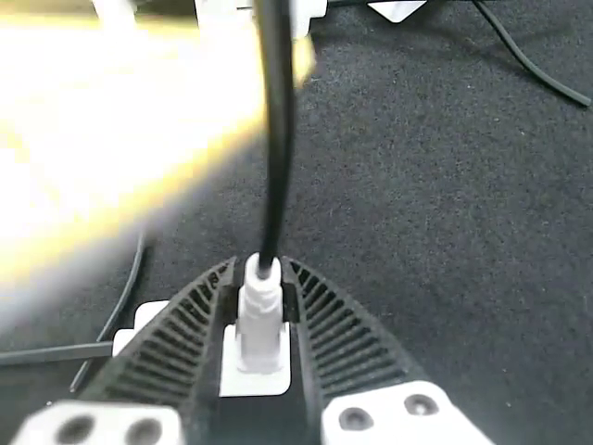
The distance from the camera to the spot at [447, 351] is 15.1 centimetres.
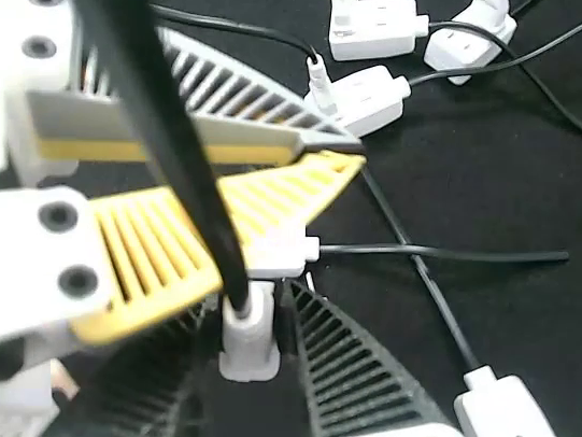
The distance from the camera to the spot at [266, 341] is 11.3 centimetres.
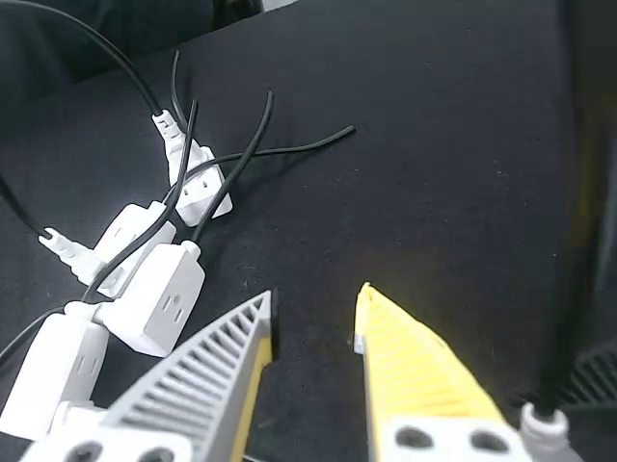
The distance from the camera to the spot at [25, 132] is 35.2 centimetres.
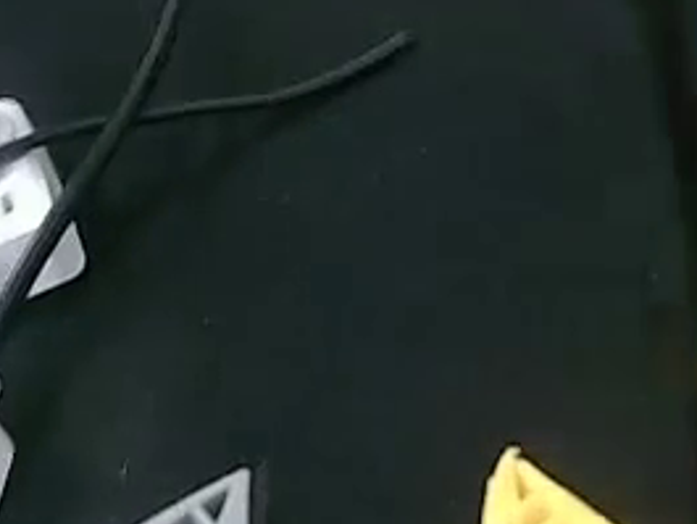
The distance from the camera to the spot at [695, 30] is 27.3 centimetres.
